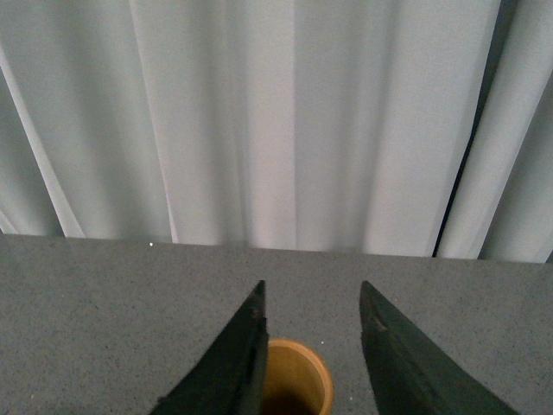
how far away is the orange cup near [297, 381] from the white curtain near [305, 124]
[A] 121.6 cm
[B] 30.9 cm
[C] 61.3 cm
B
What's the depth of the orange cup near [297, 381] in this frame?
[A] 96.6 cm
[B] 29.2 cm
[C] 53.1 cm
B
